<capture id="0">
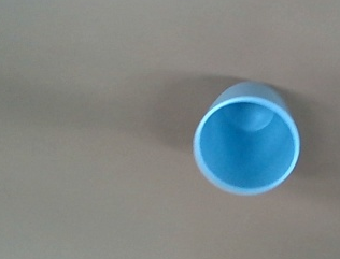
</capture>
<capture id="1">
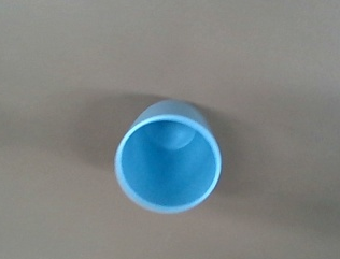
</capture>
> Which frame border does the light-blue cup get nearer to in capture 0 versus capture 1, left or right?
Right
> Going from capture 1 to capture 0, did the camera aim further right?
No
